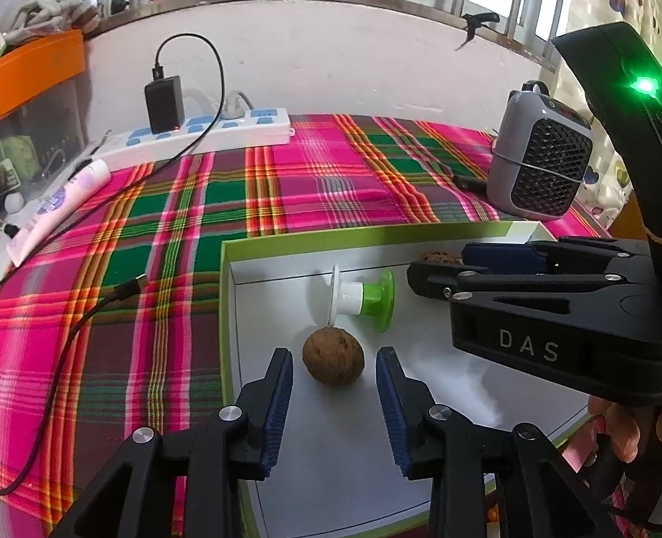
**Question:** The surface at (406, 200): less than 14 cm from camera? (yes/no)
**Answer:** no

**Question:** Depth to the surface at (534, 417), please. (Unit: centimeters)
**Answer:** ~12.5 cm

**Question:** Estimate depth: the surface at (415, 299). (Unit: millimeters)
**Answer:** ~177 mm

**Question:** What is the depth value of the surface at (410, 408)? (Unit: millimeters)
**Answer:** ~79 mm

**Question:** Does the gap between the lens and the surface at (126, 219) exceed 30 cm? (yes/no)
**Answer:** no

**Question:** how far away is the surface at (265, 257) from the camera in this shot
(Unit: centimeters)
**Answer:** ~16.3 cm

